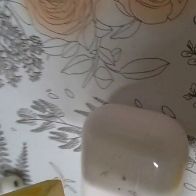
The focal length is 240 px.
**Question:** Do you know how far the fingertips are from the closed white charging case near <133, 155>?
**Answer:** The distance separating the closed white charging case near <133, 155> from the fingertips is 0.7 inches.

